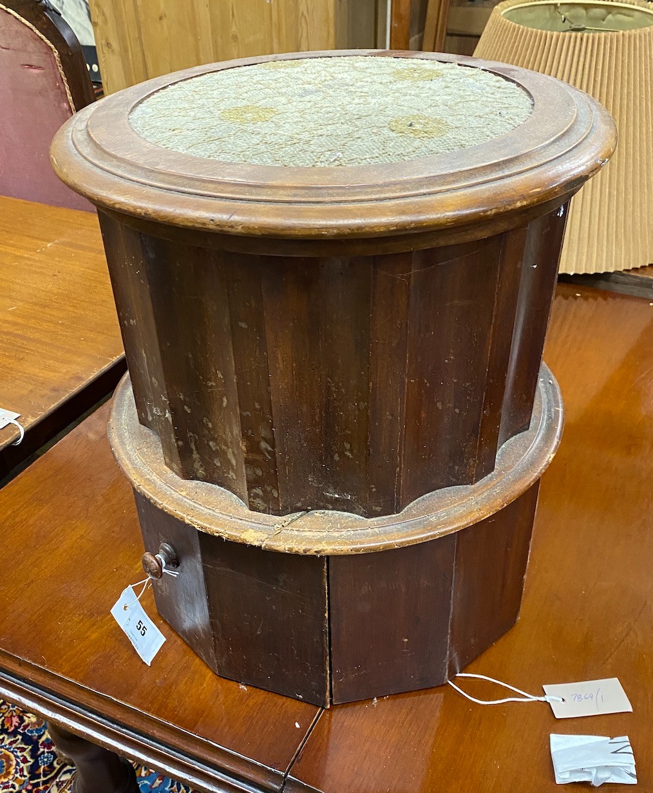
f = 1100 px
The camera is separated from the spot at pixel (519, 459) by 888 millimeters.
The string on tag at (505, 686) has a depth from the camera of 955 millimeters.
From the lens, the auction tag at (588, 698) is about 939 millimeters away.
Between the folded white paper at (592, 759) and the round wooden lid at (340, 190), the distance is 506 millimeters.
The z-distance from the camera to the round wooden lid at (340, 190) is 707 millimeters.
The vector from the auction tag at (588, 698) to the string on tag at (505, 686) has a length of 70 millimeters.
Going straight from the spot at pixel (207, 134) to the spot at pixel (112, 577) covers 468 millimeters.
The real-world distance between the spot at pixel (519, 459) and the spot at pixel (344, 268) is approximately 255 millimeters.
